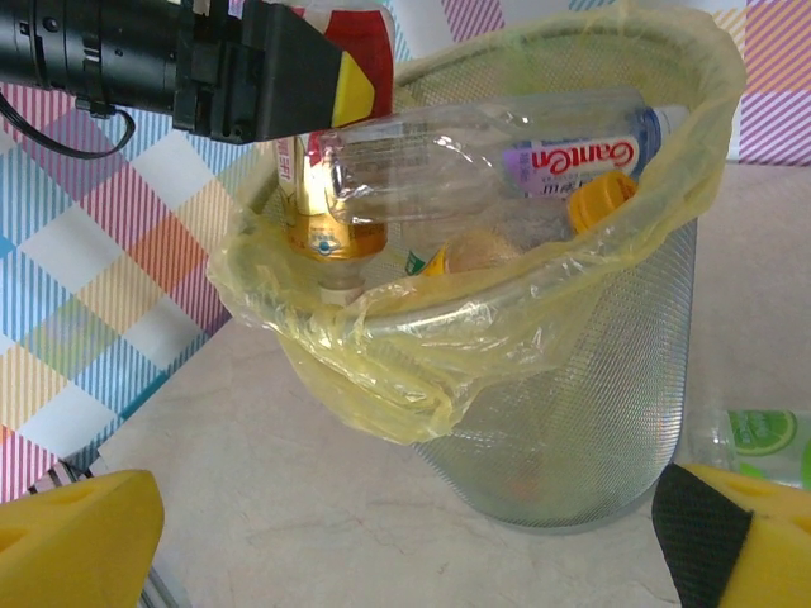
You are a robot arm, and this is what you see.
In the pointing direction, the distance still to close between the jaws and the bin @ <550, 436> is 0.14 meters.
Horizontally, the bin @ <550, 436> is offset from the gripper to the right.
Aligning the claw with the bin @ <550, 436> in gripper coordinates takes 0.08 meters right and 0.11 meters down.
